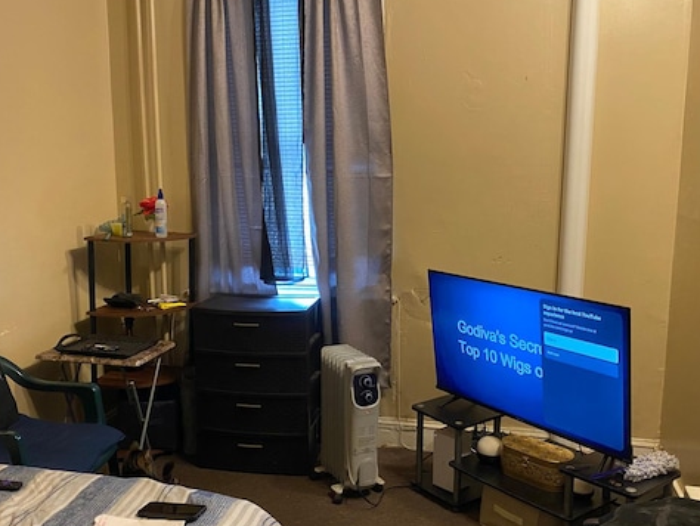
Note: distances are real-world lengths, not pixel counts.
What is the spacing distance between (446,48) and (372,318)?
1327 mm

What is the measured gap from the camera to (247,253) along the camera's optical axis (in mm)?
3819

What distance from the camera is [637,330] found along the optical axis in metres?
3.51

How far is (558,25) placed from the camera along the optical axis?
11.2 feet

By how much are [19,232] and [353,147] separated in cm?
156

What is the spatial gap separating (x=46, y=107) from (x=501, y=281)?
89.2 inches

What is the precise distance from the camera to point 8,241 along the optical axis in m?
3.13

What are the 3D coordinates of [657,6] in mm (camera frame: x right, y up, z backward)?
(1327, 1103, -3314)

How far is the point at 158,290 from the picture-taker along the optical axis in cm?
397

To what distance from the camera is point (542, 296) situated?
2.83 m

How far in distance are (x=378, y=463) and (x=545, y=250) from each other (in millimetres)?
1298

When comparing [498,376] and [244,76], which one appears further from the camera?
[244,76]

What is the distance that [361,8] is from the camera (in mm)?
3511

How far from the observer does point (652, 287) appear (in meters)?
3.47

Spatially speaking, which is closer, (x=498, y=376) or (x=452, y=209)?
(x=498, y=376)

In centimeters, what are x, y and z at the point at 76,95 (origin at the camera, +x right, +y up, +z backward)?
(-132, 81, -359)

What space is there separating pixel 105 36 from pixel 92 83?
30 centimetres

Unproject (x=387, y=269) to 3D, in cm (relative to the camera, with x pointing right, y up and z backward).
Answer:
(18, -3, -368)

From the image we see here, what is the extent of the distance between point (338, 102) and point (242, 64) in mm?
533

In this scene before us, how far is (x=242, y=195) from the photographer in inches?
149
